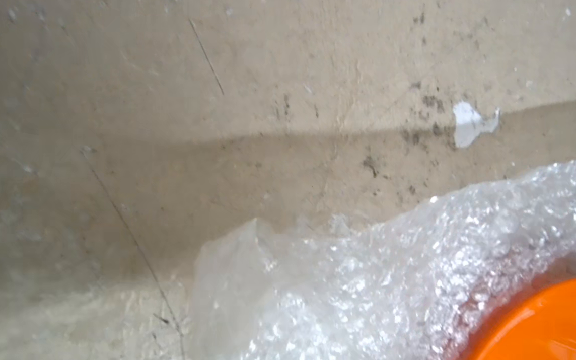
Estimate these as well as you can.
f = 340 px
Looking at the spot at pixel [376, 306] and the spot at pixel [96, 260], the camera sits closer to the spot at pixel [96, 260].
The photo places the spot at pixel [424, 218] at a depth of 161 mm.
The estimated depth of the spot at pixel [60, 287] from the camera is 126 mm.
Between the spot at pixel [424, 218] and the spot at pixel [166, 332], the distance is 125 mm.
The spot at pixel [166, 332] has a depth from the camera of 135 mm.
The direct distance between the spot at pixel [154, 231] and the spot at pixel [60, 287] works out to 35 mm.
The depth at the spot at pixel [154, 231] is 132 mm.
